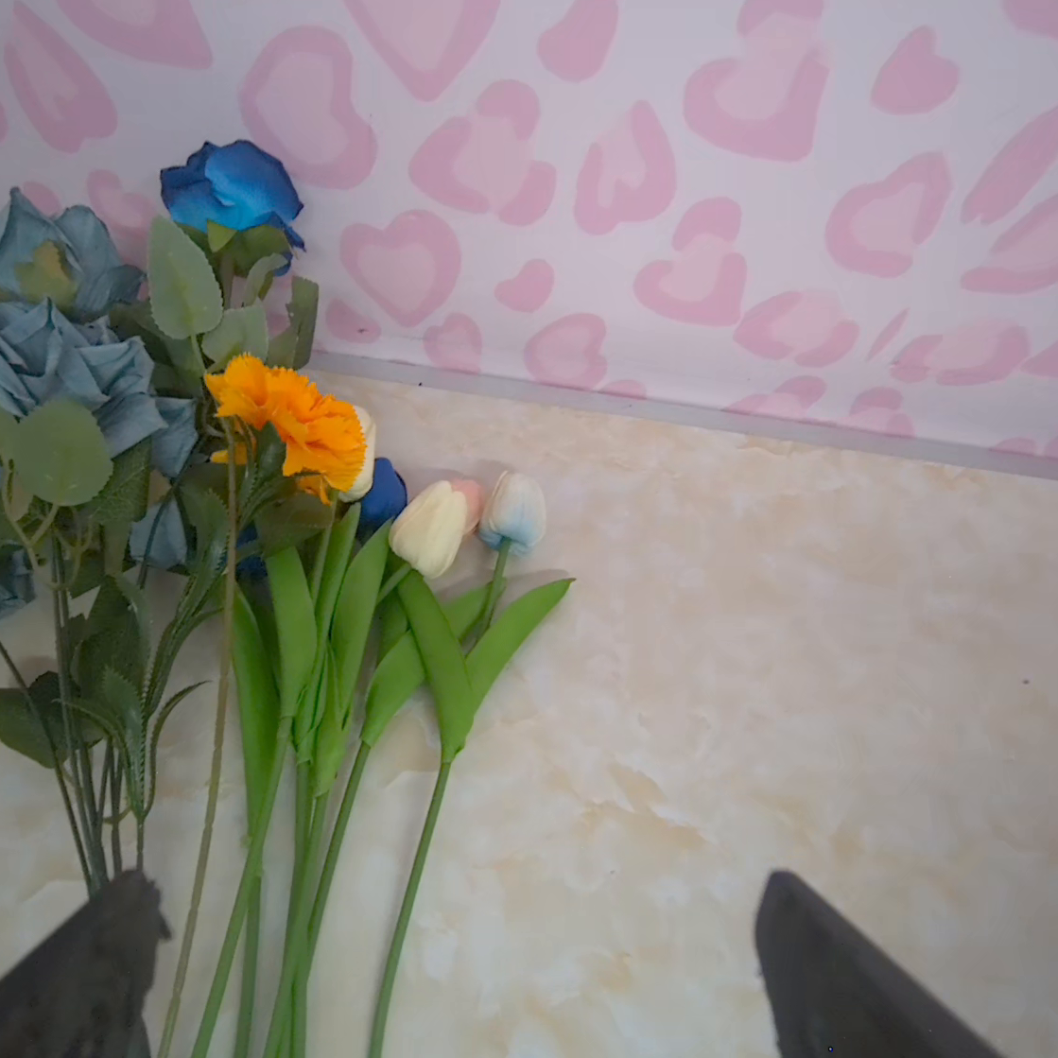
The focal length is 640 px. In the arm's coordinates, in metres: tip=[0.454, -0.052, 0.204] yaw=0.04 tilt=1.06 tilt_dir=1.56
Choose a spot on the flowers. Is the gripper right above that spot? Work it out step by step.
Flowers: pixel (292, 440)
Going straight down, the gripper lands at: (394, 969)
Offset right in the picture: about -0.054 m
Offset up in the picture: about 0.174 m
Picture right, in the arm's axes = (cos(yaw), sin(yaw)) = (cos(0.04), sin(0.04)) = (0.999, 0.040)
Picture up, in the arm's axes = (-sin(yaw), cos(yaw)) = (-0.040, 0.999)
Move = offset right * picture right + offset up * picture up = -0.054 * (0.999, 0.040) + 0.174 * (-0.040, 0.999) = (-0.061, 0.172) m
New position = tip + move = (0.454, -0.052) + (-0.061, 0.172) = (0.393, 0.120) m
Distance to move = sqrt((-0.061)^2 + 0.172^2) = 0.182 m
Lined up (within 0.02 m)? 0.182 >= 0.02, so no
